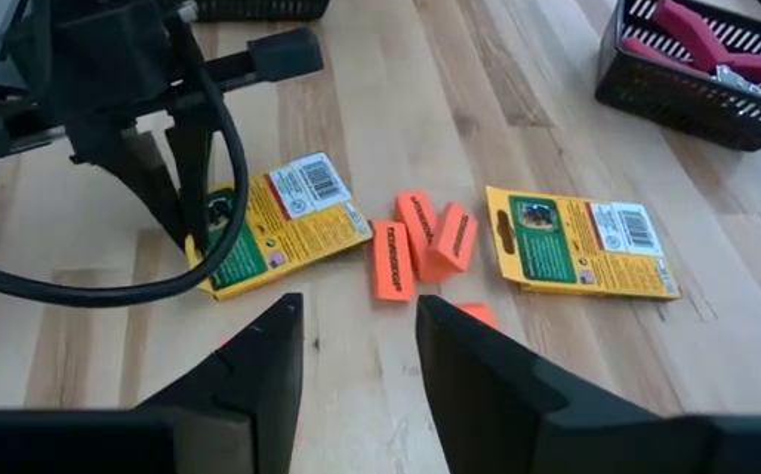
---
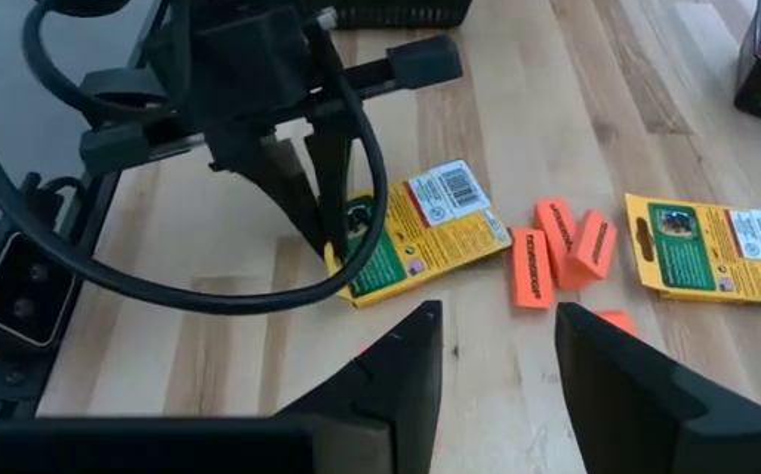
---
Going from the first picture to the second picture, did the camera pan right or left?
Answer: left
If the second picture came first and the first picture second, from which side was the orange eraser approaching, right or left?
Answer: right
